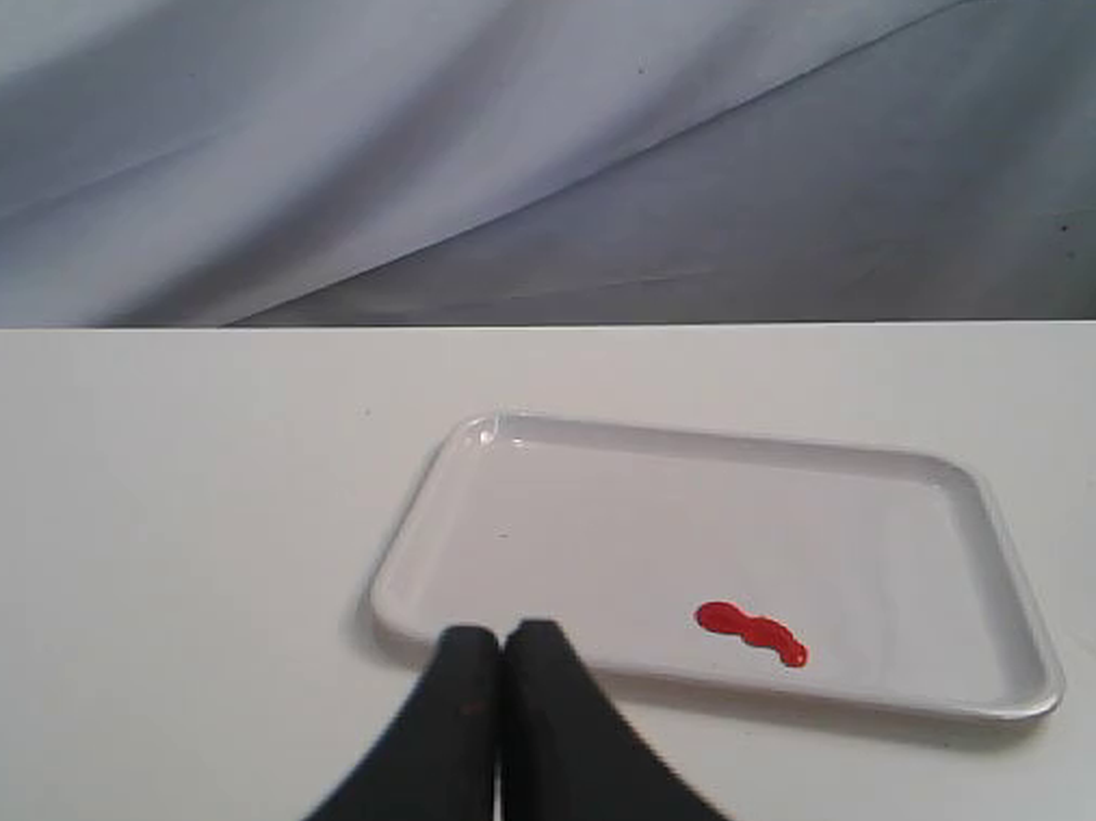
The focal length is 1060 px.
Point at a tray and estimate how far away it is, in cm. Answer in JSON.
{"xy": [562, 507], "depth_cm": 51.1}
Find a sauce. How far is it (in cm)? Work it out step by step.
Position in the image: (752, 631)
Edges: (700, 607), (809, 655)
Span in the image = √((809 − 700)² + (655 − 607)²) = 119 px
True span ≈ 4.7 cm
Depth = focal length × true span / span in the image = 1060 × 4.7 / 119 = 41.9 cm
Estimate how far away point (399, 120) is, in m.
1.049
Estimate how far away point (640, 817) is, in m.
0.081
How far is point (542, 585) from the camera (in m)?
0.459
